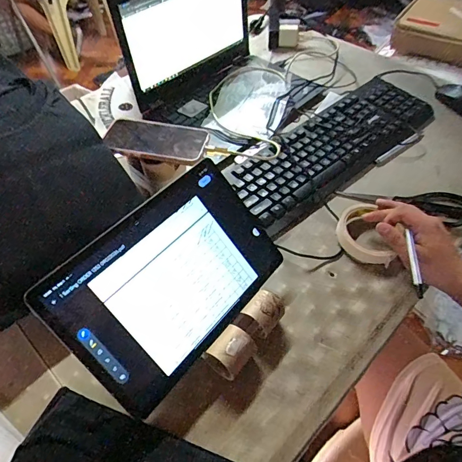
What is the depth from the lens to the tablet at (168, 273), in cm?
41.7
